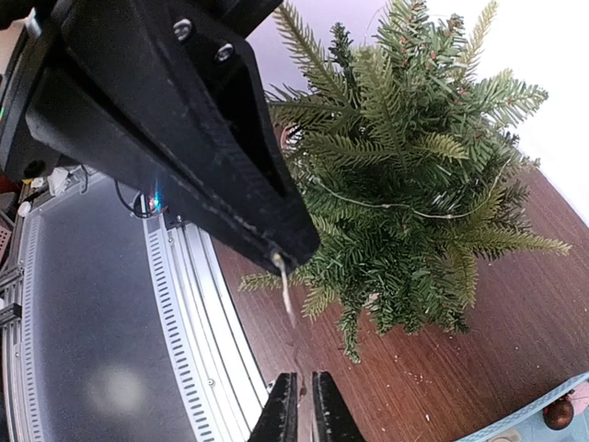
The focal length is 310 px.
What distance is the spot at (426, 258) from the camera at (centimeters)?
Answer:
Approximately 23.4 centimeters
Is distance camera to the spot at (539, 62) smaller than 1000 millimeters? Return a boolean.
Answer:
True
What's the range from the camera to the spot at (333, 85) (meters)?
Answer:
Approximately 0.175 meters
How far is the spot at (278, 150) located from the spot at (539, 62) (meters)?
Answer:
Approximately 0.715 meters
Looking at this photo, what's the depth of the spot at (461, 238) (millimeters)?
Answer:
Approximately 257 millimeters
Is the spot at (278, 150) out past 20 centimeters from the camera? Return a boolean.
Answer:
False
